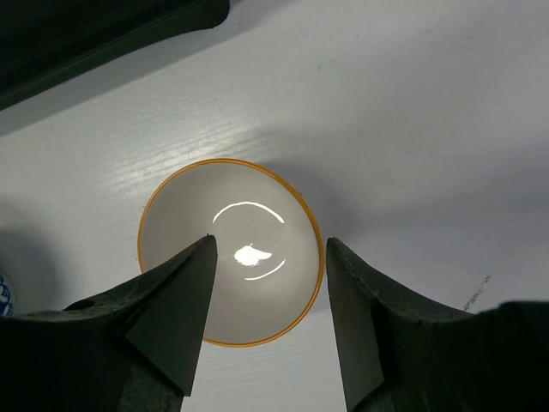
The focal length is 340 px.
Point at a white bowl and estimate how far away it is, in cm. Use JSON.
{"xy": [232, 199], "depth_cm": 24.2}
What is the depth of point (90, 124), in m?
0.258
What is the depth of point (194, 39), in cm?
23.5
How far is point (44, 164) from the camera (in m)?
0.270
